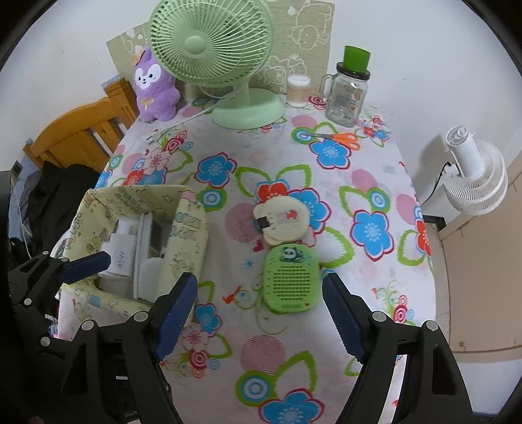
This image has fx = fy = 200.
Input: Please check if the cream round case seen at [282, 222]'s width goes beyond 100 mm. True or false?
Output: False
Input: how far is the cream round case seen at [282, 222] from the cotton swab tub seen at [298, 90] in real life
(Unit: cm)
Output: 32.6 cm
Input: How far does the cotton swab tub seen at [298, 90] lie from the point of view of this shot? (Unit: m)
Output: 0.384 m
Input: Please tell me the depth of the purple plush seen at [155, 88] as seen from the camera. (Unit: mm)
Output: 361 mm
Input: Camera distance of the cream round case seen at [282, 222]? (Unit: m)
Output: 0.286 m
